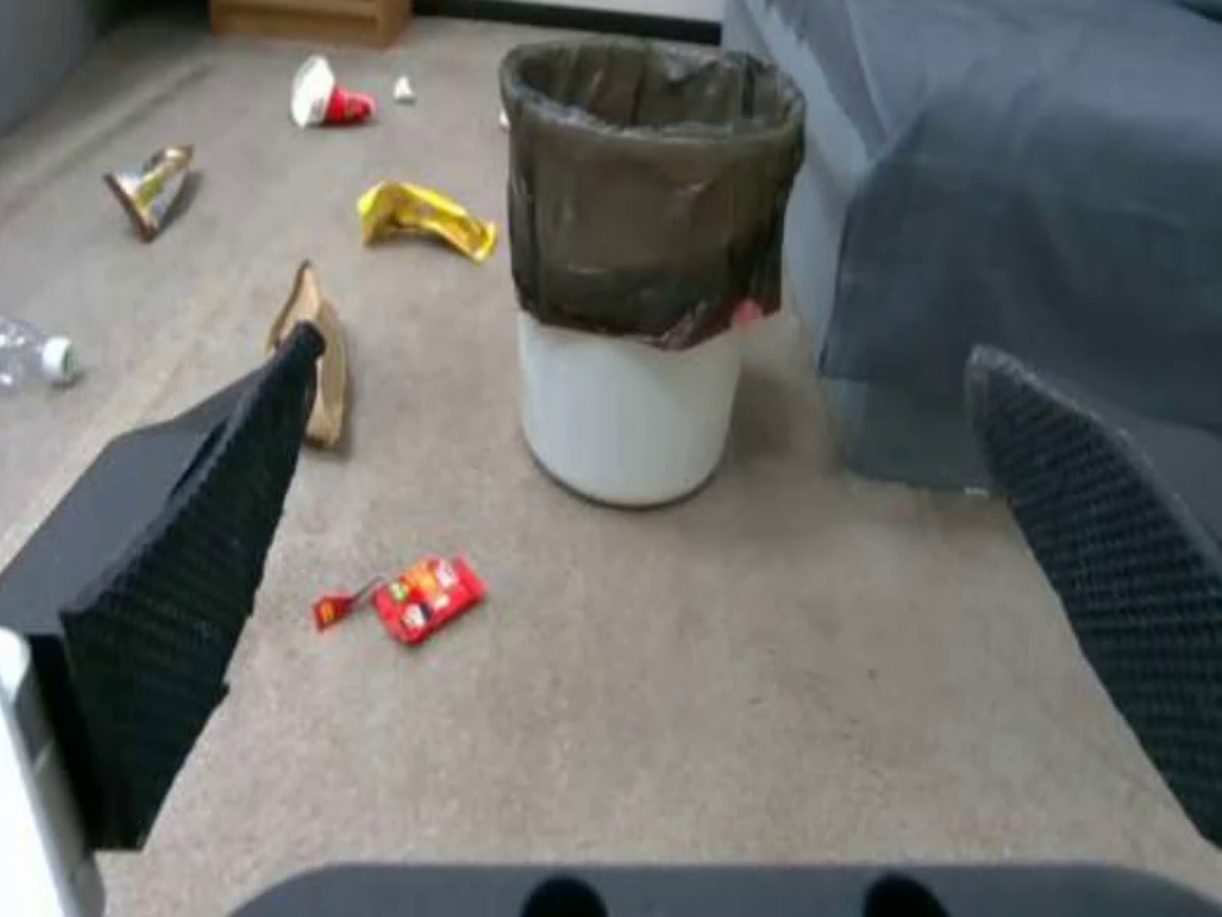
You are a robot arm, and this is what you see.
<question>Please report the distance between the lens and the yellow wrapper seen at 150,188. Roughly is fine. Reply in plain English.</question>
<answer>The z-distance from the camera to the yellow wrapper seen at 150,188 is 96 centimetres.</answer>
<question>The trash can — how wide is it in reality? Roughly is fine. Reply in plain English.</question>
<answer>In reality, the trash can is 21 centimetres wide.</answer>
